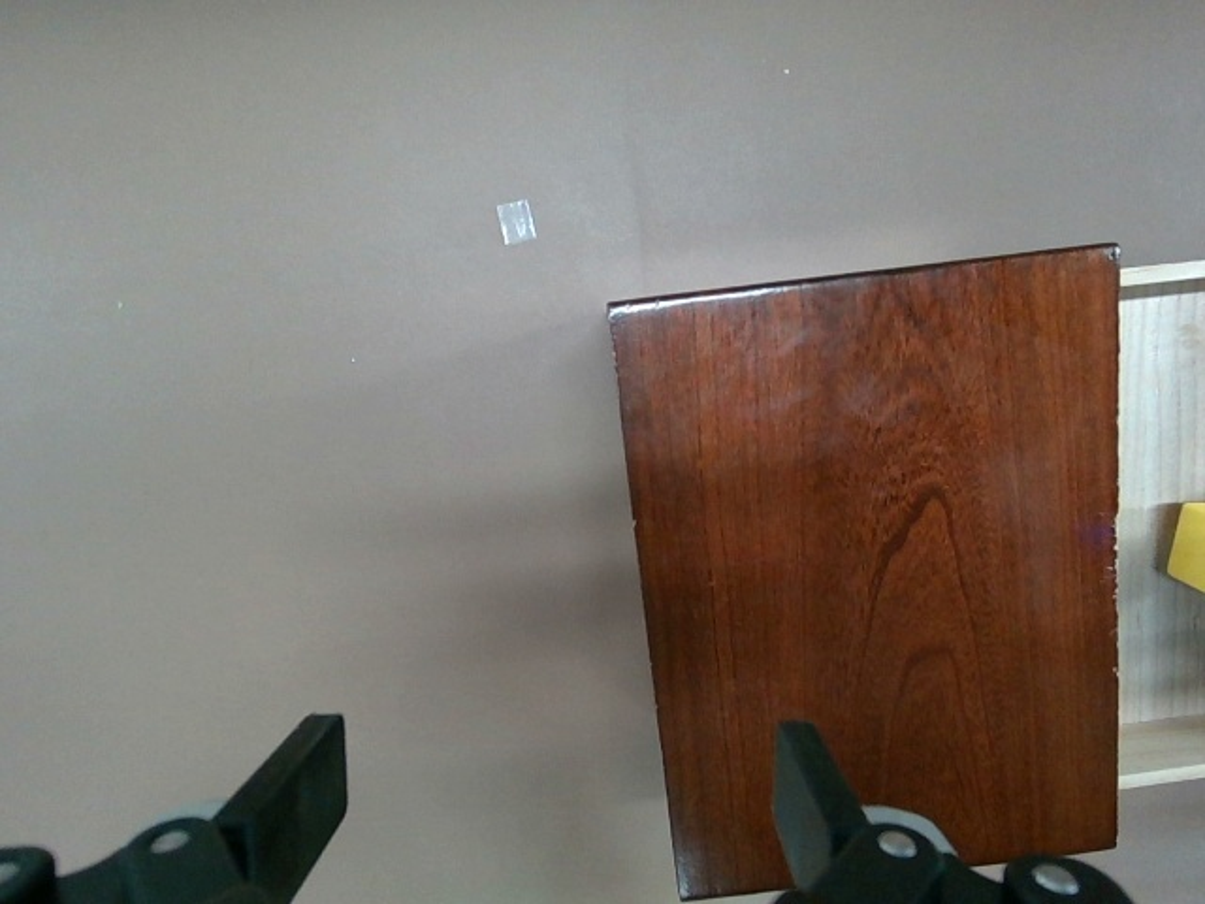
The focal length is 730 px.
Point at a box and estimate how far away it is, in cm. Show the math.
Pixel: (883, 567)
Edge pixels: (644, 601), (1116, 546)
Apparent size = √((1116 − 644)² + (601 − 546)²) = 475 px
Real size ≈ 25.3 cm
Distance = focal length × real size / apparent size = 730 × 25.3 / 475 = 38.9 cm
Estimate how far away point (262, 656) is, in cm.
61.1
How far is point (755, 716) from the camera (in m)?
0.399
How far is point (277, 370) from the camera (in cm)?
57.1
